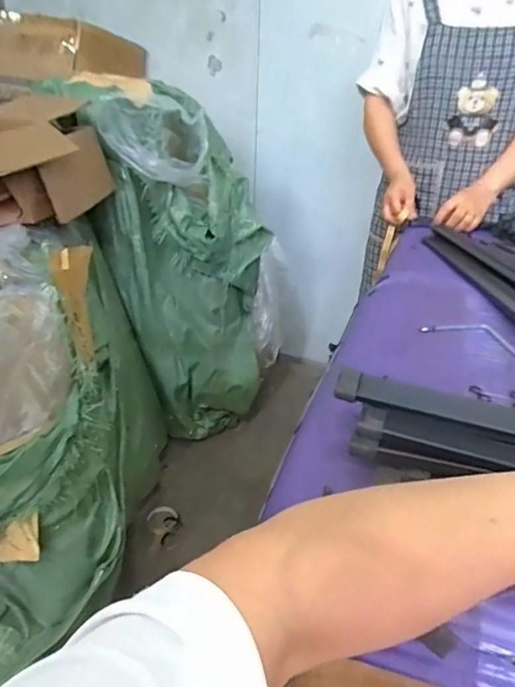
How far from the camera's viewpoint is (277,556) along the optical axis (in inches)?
8.72

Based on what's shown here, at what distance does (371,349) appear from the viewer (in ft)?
1.747

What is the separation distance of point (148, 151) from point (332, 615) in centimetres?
131.9

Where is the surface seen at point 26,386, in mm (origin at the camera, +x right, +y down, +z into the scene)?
(-434, 80, 927)

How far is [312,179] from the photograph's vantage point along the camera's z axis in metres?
1.971

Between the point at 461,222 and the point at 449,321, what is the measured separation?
553 mm

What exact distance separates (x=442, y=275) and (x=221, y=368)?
97.5 cm

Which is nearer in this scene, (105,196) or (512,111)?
(512,111)

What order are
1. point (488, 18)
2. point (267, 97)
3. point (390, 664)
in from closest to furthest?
point (390, 664), point (488, 18), point (267, 97)

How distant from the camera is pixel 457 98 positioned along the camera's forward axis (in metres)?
1.089

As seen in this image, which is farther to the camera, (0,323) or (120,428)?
(120,428)

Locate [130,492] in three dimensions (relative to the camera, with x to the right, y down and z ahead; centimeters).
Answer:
(-35.3, 41.3, 136.3)

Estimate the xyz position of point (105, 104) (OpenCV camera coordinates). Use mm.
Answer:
(-383, -601, 1240)

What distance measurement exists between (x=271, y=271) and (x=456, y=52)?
0.926 m

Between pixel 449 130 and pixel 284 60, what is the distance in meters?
0.996

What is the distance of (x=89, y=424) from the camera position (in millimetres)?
1027

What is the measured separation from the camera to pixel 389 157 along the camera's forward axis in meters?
1.156

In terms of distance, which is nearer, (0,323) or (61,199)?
(0,323)

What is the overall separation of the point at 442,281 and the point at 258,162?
1440mm

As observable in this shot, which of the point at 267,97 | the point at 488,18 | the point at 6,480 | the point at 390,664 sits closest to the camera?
the point at 390,664

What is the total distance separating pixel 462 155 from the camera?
1.135 metres

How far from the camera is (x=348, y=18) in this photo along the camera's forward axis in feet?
5.759

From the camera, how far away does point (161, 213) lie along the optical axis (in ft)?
4.482
